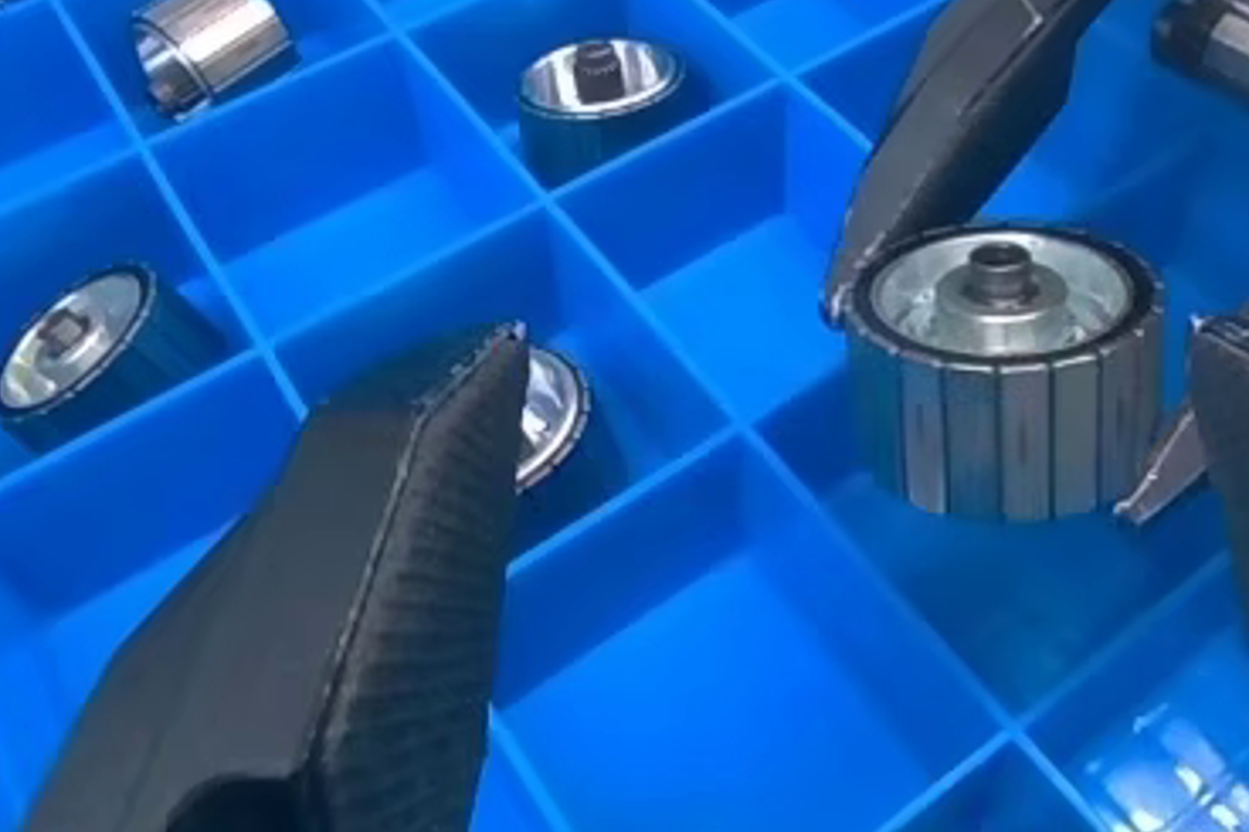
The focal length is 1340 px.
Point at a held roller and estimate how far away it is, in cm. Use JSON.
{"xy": [999, 368], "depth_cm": 14.6}
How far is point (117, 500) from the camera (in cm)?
20.7
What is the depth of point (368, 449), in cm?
7.7
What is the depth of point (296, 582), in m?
0.068
